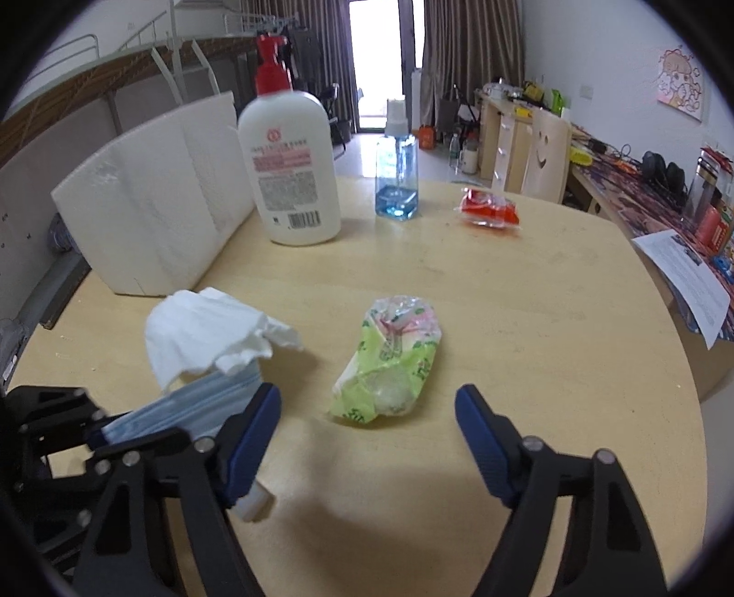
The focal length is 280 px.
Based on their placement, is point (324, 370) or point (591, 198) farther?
point (591, 198)

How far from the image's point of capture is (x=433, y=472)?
0.128 metres

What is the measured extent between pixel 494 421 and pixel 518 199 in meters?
0.335

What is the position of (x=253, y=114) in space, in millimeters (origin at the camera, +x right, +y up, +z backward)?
(-89, 154, -165)

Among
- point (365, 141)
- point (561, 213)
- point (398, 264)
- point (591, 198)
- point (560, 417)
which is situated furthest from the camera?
point (365, 141)

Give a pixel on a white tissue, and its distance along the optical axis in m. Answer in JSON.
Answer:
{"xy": [201, 335], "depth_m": 0.125}

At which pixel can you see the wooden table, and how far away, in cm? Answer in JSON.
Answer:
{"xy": [527, 321], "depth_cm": 18.8}

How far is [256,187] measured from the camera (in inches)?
8.53

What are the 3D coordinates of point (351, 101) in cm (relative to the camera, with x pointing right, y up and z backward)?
(-20.1, 258.8, -272.8)

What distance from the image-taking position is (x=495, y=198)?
0.862ft

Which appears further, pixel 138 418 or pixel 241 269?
pixel 241 269

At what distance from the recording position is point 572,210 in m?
0.303

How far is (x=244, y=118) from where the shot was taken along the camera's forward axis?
0.559 ft

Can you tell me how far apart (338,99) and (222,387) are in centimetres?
343.3

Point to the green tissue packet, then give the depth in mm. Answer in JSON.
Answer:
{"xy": [390, 362], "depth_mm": 141}

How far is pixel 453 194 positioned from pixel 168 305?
0.325 metres

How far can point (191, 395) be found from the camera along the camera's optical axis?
116mm

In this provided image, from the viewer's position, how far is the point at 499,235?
259mm

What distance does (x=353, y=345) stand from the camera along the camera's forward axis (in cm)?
18.5

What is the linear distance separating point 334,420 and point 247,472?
83mm
